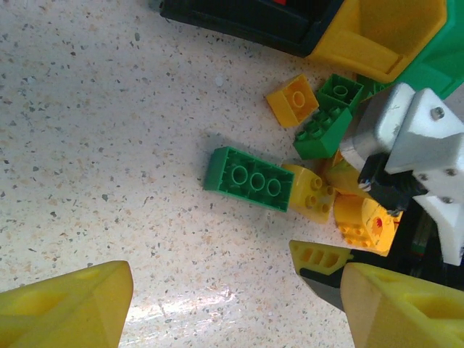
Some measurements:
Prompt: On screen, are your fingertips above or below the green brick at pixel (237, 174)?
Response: below

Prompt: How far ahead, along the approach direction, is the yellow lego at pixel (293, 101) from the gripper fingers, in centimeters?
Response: 16.2 cm

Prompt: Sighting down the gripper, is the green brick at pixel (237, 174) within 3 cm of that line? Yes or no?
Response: yes

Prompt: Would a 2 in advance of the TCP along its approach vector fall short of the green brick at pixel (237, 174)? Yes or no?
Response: yes

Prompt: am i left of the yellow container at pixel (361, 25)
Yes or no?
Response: yes

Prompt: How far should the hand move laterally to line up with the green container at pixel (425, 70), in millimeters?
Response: 201 mm right

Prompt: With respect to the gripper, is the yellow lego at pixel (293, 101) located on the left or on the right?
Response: right

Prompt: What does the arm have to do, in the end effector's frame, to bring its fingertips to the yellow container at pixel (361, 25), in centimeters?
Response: 13.5 cm right, 7.9 cm up, 28.0 cm forward

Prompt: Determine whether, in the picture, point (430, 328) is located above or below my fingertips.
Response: below

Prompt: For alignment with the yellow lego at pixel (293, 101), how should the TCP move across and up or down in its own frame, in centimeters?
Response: 4.6 cm right, 2.1 cm up

